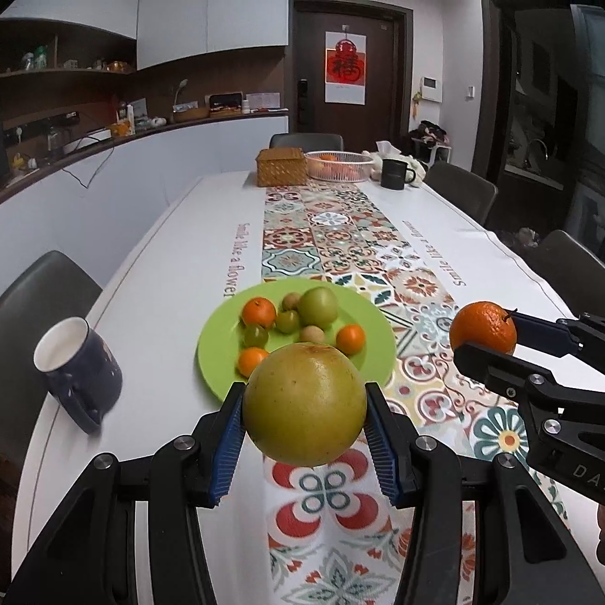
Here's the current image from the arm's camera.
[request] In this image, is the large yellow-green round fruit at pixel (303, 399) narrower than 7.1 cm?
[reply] Yes
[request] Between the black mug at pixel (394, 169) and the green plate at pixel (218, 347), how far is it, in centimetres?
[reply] About 82.8 cm, straight-line.
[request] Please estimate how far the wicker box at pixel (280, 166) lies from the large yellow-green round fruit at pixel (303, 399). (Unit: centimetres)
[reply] About 87.8 cm.
